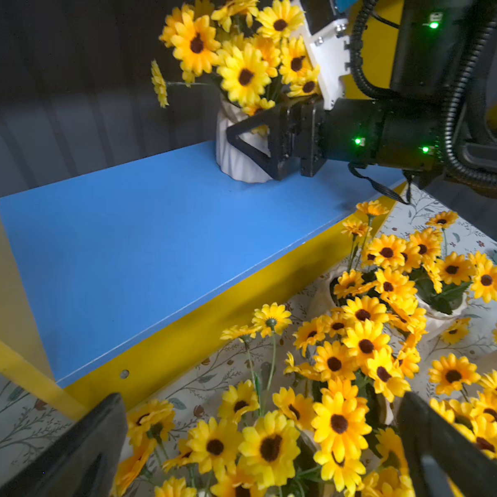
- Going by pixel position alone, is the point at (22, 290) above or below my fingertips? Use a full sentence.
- In the picture, the point at (22, 290) is above the fingertips.
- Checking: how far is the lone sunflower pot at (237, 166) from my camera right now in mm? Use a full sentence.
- The camera sees the lone sunflower pot at (237, 166) at a depth of 341 millimeters.
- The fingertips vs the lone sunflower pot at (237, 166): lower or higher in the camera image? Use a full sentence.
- The fingertips are lower in the camera image.
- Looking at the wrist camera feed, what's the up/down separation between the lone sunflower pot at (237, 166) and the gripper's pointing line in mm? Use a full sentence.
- In the gripper's frame, the lone sunflower pot at (237, 166) sits relative to its pointing line, up or down, at 18 millimeters up.
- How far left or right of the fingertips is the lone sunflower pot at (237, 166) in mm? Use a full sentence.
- The left/right gap between the gripper fingers and the lone sunflower pot at (237, 166) measures 28 millimeters to the left.
